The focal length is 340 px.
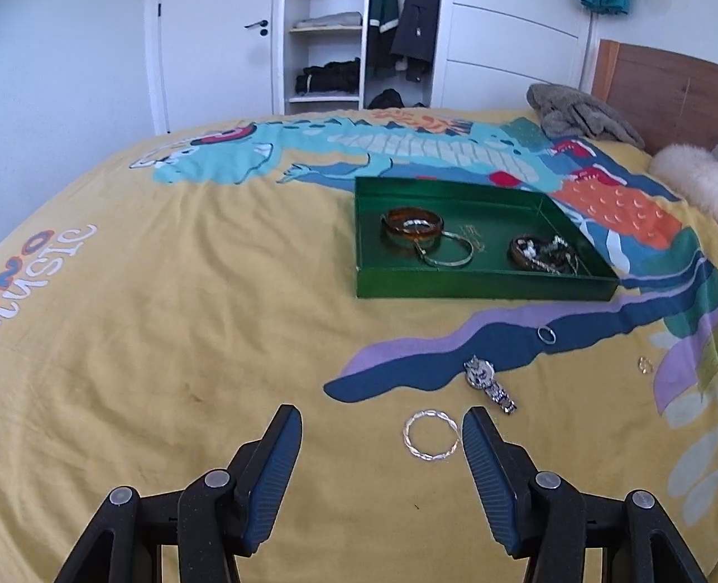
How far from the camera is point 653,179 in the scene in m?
0.474

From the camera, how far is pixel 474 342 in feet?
0.911

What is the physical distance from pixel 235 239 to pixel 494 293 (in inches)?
11.82

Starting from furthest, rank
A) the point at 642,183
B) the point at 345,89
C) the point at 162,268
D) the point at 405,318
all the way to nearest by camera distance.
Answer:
the point at 345,89, the point at 642,183, the point at 162,268, the point at 405,318

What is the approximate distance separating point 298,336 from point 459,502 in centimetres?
18.3

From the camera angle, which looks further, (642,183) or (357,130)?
(357,130)

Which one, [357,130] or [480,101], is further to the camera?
[480,101]

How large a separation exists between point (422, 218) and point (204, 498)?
1.318ft

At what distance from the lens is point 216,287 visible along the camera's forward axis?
0.331 metres

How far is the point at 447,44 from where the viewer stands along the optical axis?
122.3 cm

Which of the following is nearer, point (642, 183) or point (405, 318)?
point (405, 318)

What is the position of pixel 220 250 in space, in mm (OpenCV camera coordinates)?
(-163, -50, 380)

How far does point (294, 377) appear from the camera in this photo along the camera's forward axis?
257 millimetres

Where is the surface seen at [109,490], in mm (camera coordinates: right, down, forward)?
(-179, 132, 163)

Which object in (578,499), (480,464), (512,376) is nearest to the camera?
(578,499)

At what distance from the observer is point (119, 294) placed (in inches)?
12.68

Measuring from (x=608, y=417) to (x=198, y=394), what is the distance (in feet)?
1.093

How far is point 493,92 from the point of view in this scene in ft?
4.399

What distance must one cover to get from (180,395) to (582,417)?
0.320 metres

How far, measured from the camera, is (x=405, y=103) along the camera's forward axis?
66.30 inches

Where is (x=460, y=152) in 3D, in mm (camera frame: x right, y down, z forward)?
(213, -303, 676)

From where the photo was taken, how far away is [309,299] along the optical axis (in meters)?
0.321

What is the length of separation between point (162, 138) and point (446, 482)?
1242 millimetres
